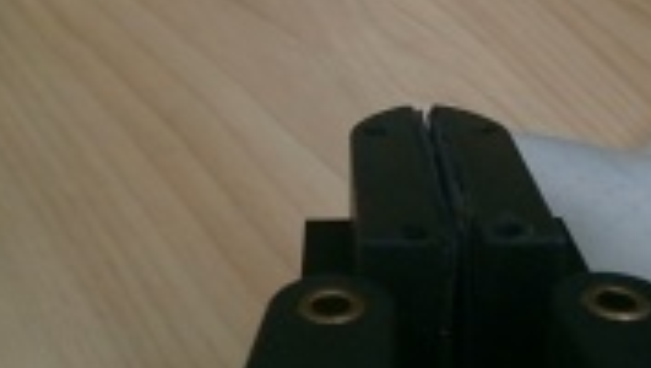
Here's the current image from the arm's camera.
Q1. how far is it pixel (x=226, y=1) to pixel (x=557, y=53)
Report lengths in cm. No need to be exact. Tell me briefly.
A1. About 10 centimeters, straight-line.

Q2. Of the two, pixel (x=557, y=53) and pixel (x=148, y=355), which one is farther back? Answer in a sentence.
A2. That's pixel (x=557, y=53).

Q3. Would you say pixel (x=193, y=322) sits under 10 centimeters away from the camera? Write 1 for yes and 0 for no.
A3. 0

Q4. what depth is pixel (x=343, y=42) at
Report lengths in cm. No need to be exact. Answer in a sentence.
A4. It's about 23 centimeters away.

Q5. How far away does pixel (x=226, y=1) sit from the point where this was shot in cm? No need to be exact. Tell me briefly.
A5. Close to 23 centimeters.

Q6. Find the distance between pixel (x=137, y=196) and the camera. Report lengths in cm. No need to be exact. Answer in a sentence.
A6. It's about 20 centimeters away.

